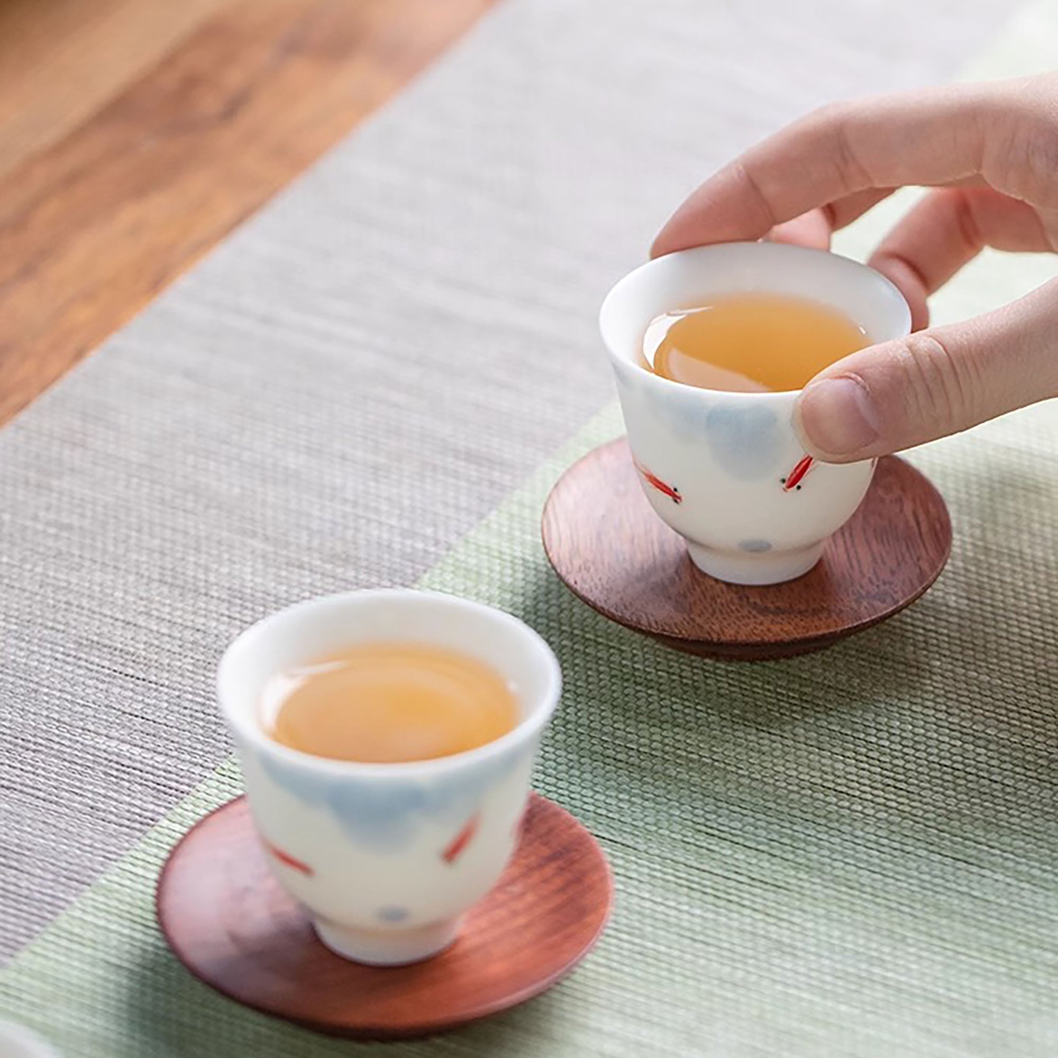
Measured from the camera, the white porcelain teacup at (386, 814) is 49 cm away.
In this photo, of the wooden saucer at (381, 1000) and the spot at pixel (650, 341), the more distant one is the spot at pixel (650, 341).
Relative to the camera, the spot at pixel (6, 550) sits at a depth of 65 cm.
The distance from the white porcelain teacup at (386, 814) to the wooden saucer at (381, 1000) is 4 cm.
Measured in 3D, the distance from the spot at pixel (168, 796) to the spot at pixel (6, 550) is 10 cm.
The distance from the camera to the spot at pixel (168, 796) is 58 cm.
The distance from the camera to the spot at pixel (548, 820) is 55 cm.
